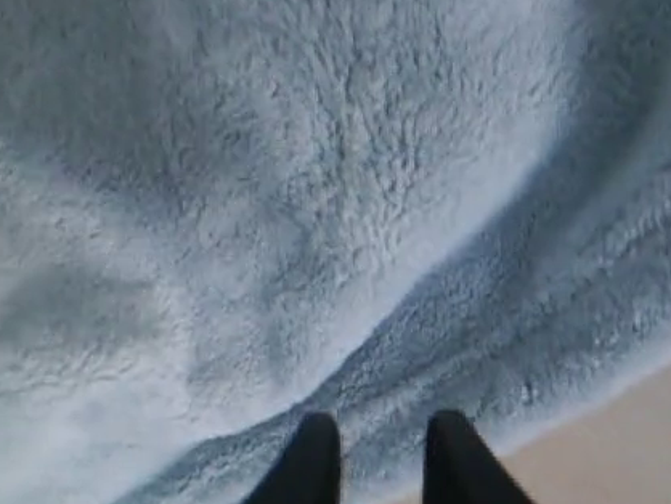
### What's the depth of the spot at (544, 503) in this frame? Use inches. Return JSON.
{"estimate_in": 6.4}

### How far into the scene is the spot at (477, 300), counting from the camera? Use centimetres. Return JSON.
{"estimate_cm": 16.5}

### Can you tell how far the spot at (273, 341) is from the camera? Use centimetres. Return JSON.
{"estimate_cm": 18.5}

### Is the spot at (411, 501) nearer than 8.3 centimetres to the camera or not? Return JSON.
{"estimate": false}

